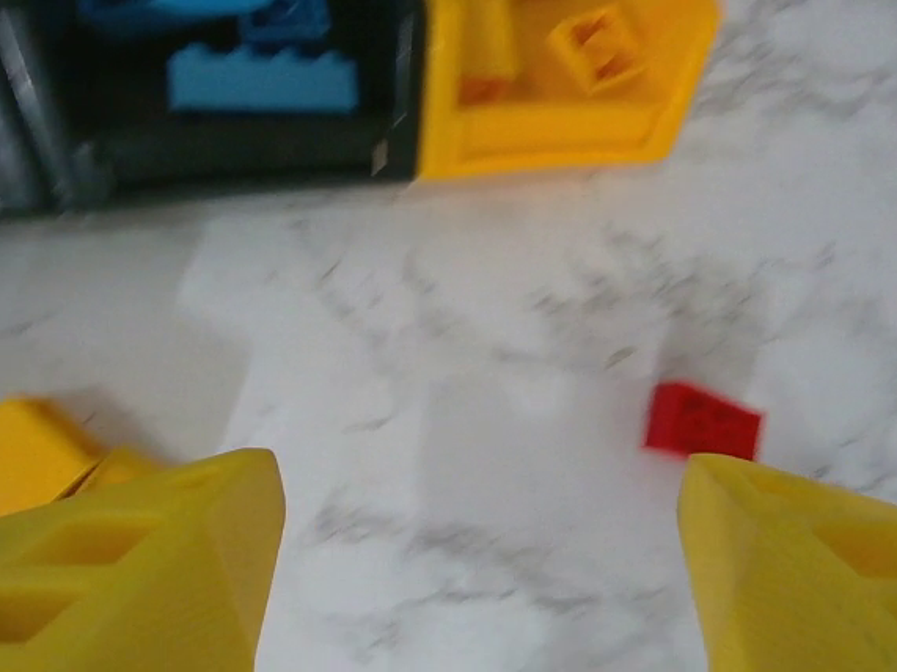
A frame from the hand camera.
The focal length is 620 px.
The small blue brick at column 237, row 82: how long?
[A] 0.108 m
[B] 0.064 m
[B]
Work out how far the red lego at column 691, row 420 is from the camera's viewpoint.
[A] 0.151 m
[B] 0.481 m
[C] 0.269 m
[C]
